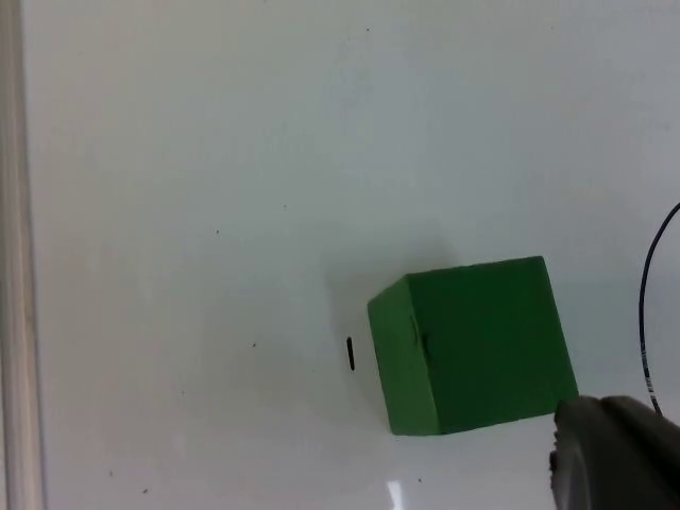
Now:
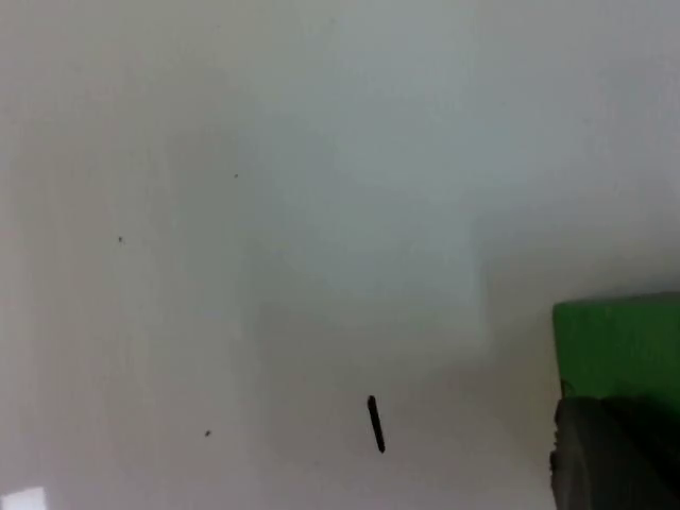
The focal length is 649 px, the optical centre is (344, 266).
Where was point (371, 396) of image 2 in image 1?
[349, 337]
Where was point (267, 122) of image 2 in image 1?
[304, 178]
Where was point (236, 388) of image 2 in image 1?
[271, 324]
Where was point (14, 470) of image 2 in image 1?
[137, 353]
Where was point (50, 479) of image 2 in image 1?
[158, 361]
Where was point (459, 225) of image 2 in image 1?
[409, 250]
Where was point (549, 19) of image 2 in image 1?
[468, 144]
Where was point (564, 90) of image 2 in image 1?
[474, 183]
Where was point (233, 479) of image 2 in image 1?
[264, 376]
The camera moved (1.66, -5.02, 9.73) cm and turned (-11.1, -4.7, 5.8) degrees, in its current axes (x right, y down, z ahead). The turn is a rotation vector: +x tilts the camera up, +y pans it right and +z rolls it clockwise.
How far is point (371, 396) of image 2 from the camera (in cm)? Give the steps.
Match in image 1: (349, 337)
Lens distortion: small
With the camera's turn undone = (349, 337) rotated by (11.1, 4.7, -5.8) degrees = (403, 207)
Disparity in y = 207 − 396 = -189 px
Pixels from centre = 207 − 266 = -59 px
Depth = (focal length × move down − pixels from centre × move ahead) ÷ disparity = (649 × (-5.02) − (-59) × 9.73) ÷ (-189) = (-3257.98 − (-574.07)) ÷ (-189) = -2683.91 ÷ (-189) = 14.2 cm
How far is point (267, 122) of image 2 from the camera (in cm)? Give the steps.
Match in image 1: (304, 178)
Lens distortion: small
With the camera's turn undone = (304, 178) rotated by (11.1, 4.7, -5.8) degrees = (341, 47)
Disparity in y = 47 − 122 = -75 px
Pixels from centre = 47 − 266 = -219 px
Depth = (focal length × move down − pixels from centre × move ahead) ÷ disparity = (649 × (-5.02) − (-219) × 9.73) ÷ (-75) = (-3257.98 − (-2130.87)) ÷ (-75) = -1127.11 ÷ (-75) = 15.0 cm
